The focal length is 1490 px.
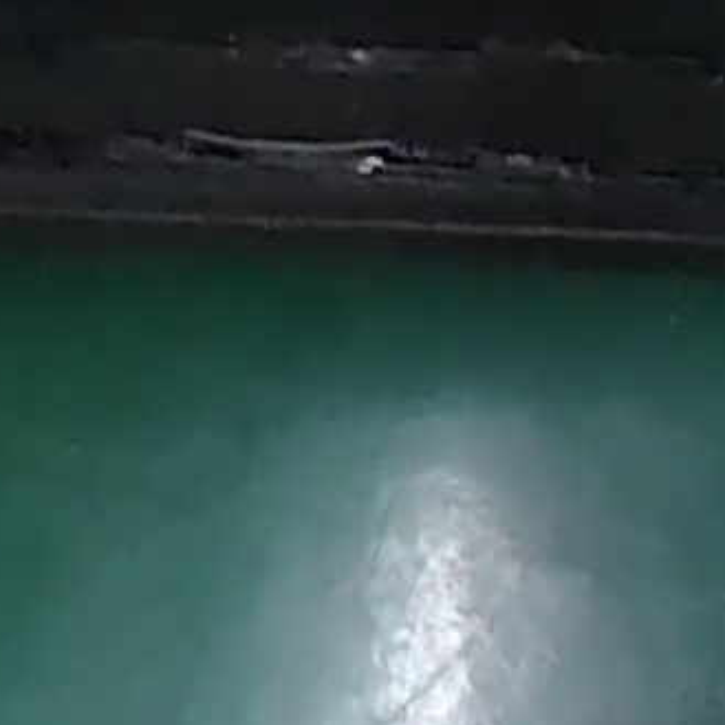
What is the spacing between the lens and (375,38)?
330mm

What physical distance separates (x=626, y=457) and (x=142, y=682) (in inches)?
4.69

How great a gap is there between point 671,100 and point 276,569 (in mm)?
136

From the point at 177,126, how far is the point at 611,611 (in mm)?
148

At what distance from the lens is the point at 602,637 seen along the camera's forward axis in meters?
0.30

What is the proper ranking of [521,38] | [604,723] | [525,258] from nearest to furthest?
[604,723], [521,38], [525,258]

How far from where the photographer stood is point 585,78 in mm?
336

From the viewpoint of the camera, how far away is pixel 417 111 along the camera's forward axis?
344 mm

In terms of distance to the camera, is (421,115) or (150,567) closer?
(150,567)

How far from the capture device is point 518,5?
323mm

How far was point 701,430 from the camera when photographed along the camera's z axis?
0.34 meters

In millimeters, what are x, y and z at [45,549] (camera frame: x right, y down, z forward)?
(-68, 40, 315)

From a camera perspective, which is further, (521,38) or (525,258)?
(525,258)

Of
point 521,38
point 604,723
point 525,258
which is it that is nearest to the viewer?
point 604,723

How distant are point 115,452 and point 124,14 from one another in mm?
99

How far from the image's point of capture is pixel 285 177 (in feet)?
1.17

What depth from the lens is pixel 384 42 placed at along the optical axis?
331 mm

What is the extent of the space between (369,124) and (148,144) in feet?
0.17

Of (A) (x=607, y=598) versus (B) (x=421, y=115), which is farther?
(B) (x=421, y=115)

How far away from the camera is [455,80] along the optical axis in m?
0.34

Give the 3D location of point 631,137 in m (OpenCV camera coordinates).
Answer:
(0.061, -0.051, 0.345)

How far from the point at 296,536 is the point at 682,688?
8.3 centimetres

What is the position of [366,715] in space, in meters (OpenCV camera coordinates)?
(0.001, 0.068, 0.293)
